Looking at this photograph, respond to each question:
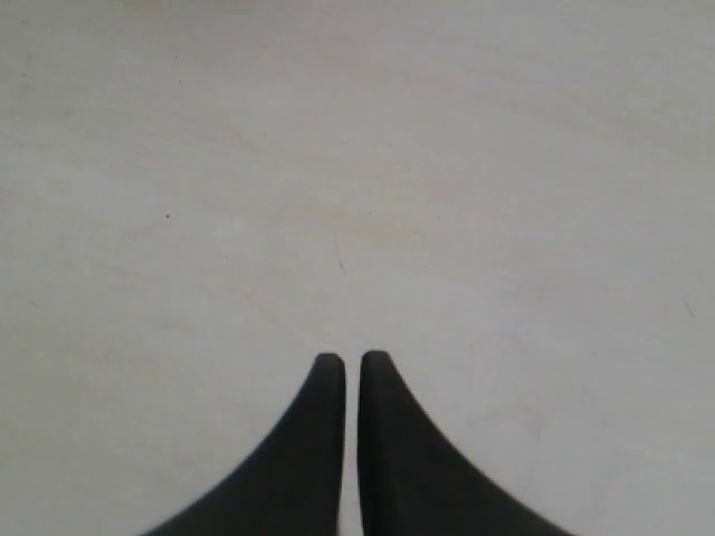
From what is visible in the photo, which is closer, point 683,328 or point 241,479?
point 241,479

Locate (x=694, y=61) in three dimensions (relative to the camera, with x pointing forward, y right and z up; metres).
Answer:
(0.289, 0.176, 0.094)

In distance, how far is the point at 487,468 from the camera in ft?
0.819

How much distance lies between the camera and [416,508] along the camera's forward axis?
64 millimetres

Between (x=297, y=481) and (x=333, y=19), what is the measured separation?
11.58 inches

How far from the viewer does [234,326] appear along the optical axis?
10.94 inches

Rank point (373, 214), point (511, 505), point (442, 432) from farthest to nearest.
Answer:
point (373, 214)
point (442, 432)
point (511, 505)

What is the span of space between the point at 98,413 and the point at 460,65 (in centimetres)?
26.0

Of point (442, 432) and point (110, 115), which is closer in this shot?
point (442, 432)

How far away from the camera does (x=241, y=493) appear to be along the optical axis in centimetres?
6.7

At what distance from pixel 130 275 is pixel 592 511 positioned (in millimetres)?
247

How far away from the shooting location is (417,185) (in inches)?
11.32

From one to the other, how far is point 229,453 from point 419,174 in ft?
0.547

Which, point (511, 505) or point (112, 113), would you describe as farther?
point (112, 113)

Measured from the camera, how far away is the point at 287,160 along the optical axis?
0.980ft

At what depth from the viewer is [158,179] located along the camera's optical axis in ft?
0.995

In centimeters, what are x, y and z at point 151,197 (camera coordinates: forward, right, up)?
(30.1, -11.1, 2.5)

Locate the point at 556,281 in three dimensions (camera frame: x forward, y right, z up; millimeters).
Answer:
(268, 97, -19)

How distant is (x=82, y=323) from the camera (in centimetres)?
28.6

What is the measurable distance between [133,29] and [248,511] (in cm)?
33.2

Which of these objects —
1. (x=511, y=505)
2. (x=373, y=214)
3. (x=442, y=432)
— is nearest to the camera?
(x=511, y=505)

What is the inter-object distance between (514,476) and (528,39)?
0.223m

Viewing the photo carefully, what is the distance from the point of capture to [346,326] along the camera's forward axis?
272mm
